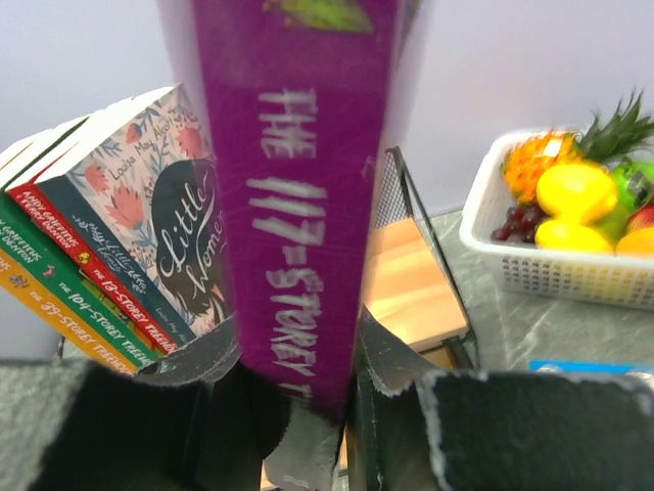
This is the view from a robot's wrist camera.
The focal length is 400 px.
Is the point at 576,109 less than 10 inches out from the lens? Reply YES or NO.
Answer: NO.
What depth does the camera see the point at 86,295 at?
Answer: About 10.2 inches.
distance camera the point at 618,169
Answer: About 19.2 inches.
what is the distance from camera to the point at 471,121 minus the distance to the point at 300,356
Answer: About 20.3 inches.
I want to know how far the point at 169,195 is from the camera.
Answer: About 11.0 inches.
